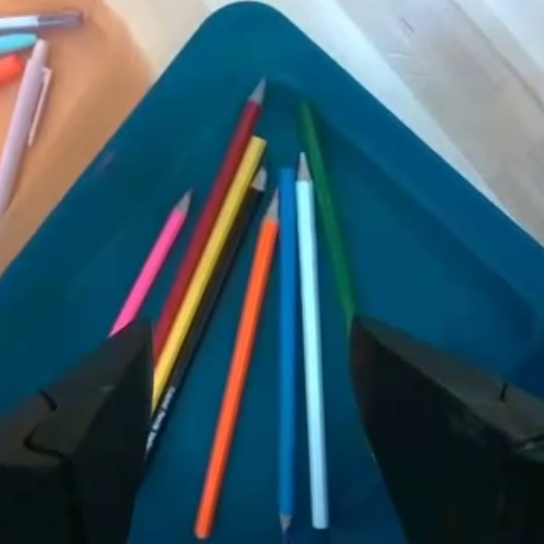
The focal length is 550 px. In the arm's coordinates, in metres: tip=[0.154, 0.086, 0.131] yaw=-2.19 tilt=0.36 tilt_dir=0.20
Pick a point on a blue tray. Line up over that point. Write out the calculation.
Blue tray: pixel (451, 274)
Spot straight below the gripper: (303, 250)
Gap right in the image ~ 0.063 m
Gap up in the image ~ -0.009 m
Image right, in the arm's axes = (cos(yaw), sin(yaw)) = (cos(-2.19), sin(-2.19)) = (-0.580, -0.814)
Image up, in the arm's axes = (-sin(yaw), cos(yaw)) = (0.814, -0.580)
Move = gap right * image right + gap up * image up = 0.063 * (-0.580, -0.814) + (-0.009) * (0.814, -0.580) = (-0.044, -0.046) m
Goal = tip + move = (0.154, 0.086) + (-0.044, -0.046) = (0.110, 0.040) m
Length of the move = sqrt((-0.044)**2 + (-0.046)**2) = 0.064 m
Already lined up (within 0.02 m)? 0.064 >= 0.02, so no
